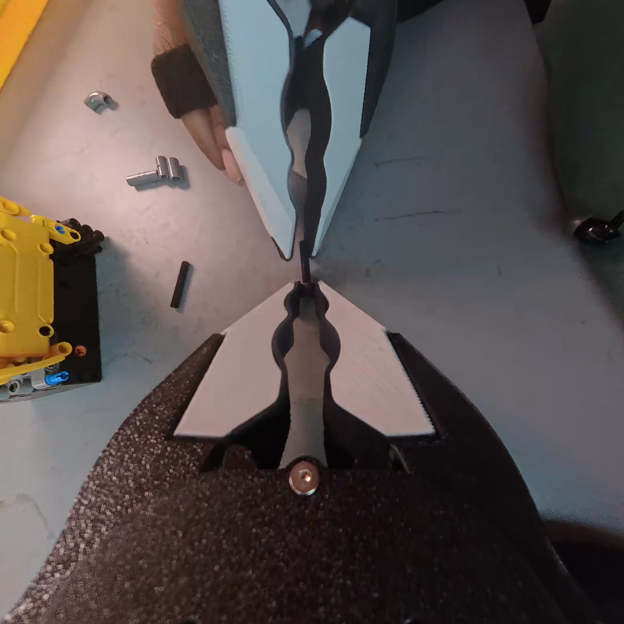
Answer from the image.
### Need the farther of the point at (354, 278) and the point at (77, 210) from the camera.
The point at (77, 210) is deeper.

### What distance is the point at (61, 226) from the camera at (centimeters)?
About 16.0cm.

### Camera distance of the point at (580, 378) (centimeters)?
The depth is 12.5cm.

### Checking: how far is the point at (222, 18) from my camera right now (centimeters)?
The depth is 8.9cm.

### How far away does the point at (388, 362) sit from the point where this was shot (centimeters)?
8.5cm or so.

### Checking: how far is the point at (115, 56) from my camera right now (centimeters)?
About 21.7cm from the camera.

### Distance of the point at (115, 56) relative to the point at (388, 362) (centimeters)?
Straight line: 32.3cm.

